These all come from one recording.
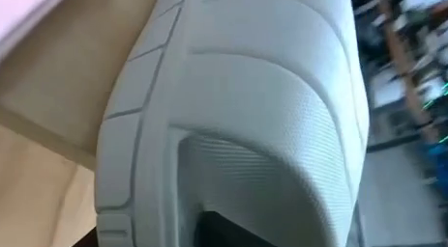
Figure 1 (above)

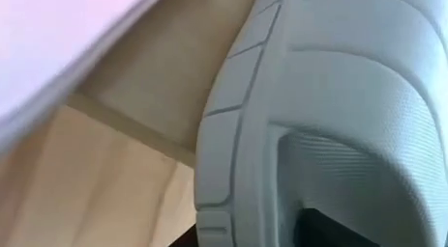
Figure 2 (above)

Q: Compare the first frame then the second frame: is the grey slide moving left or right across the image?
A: Right
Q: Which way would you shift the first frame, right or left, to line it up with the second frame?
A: Right
